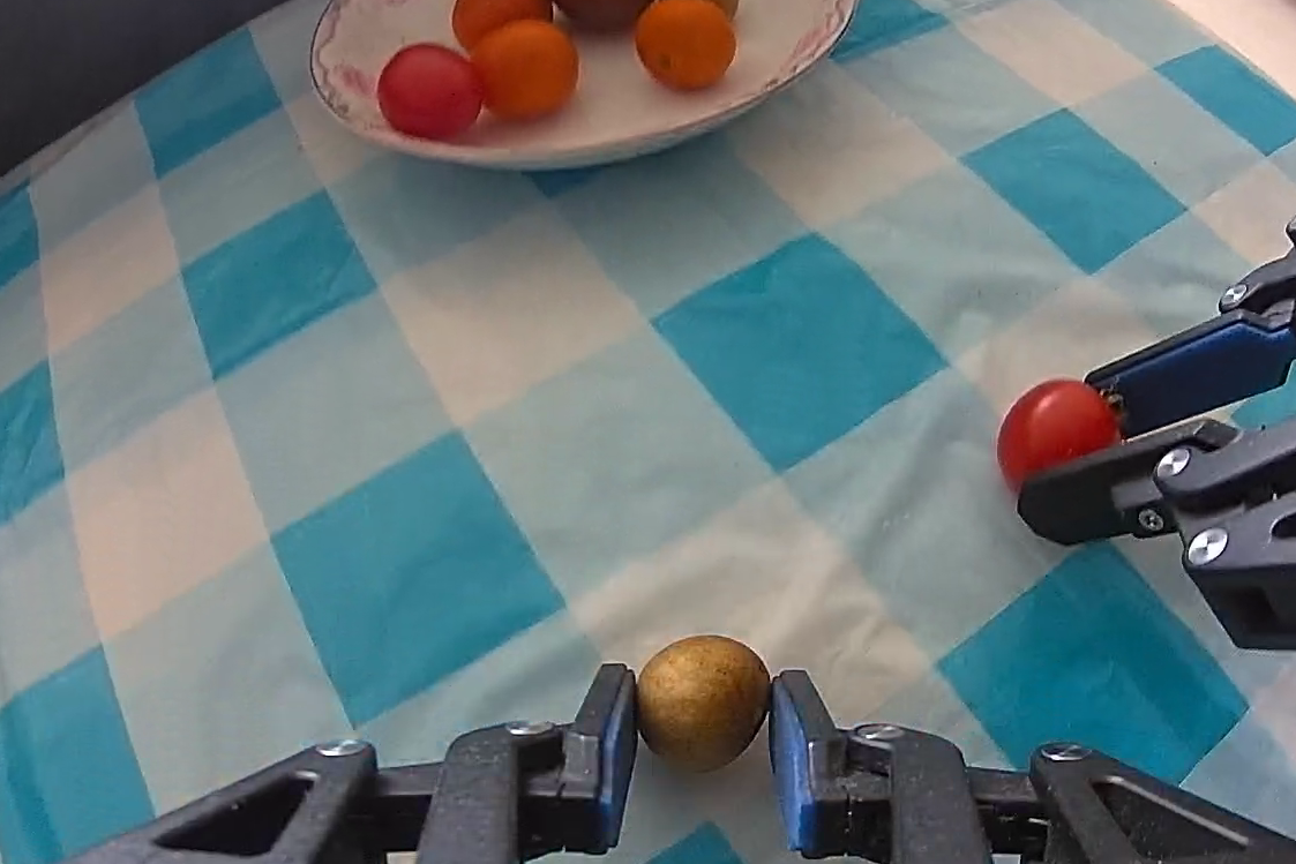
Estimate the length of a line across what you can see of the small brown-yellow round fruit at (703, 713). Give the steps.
True span ~ 2.4 cm
Edge pixels: (703, 635), (703, 772)
Span in pixels = 772 - 635 = 137 px
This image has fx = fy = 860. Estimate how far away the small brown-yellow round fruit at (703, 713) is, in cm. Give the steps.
Depth = focal length * true span / span in pixels = 860 * 2.4 / 137 = 15.1 cm
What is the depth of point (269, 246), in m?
0.239
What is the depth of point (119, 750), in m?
0.166
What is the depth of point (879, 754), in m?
0.107
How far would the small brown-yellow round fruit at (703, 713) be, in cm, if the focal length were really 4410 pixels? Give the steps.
Depth = focal length * true span / span in pixels = 4410 * 2.4 / 137 = 77.3 cm
